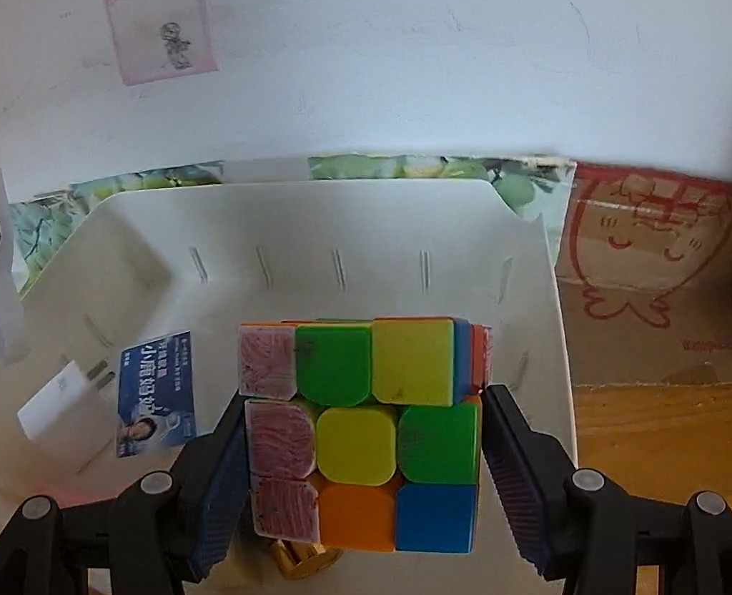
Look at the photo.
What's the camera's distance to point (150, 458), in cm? about 20.4 cm
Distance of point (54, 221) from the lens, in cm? about 32.7 cm
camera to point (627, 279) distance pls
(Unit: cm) about 27.6 cm
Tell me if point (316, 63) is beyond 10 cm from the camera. yes
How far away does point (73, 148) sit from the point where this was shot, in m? about 0.271 m
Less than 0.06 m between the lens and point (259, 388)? no
